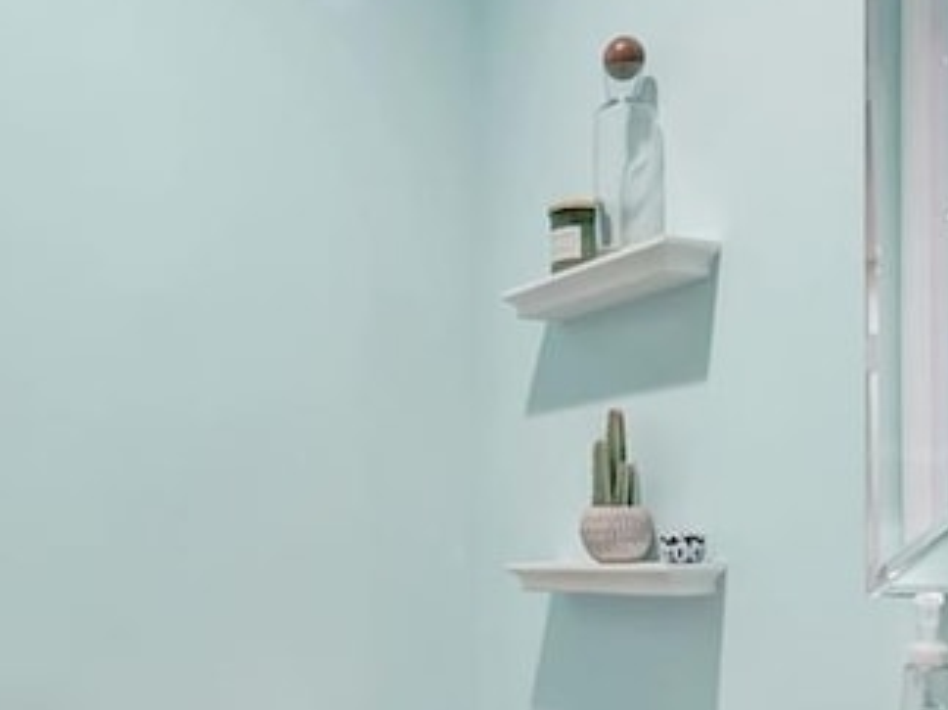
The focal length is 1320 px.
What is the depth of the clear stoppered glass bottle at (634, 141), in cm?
189.6
